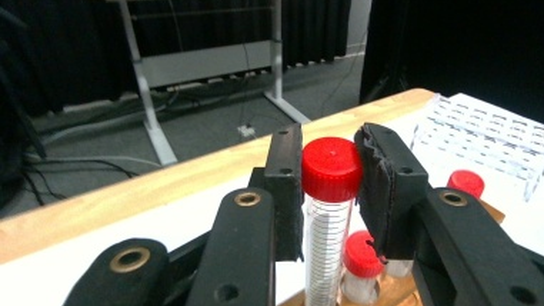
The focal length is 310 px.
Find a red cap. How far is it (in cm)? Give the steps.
Pixel: (361, 263)
Edges: (352, 235), (368, 276)
Size in pixels = √((368 - 352)² + (276 - 235)²) = 44 px
True size ≈ 2.0 cm
Depth = focal length × true size / size in pixels = 310 × 2.0 / 44 = 14.1 cm
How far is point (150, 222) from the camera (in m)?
0.327
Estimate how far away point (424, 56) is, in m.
1.438
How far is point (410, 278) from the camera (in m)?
0.188
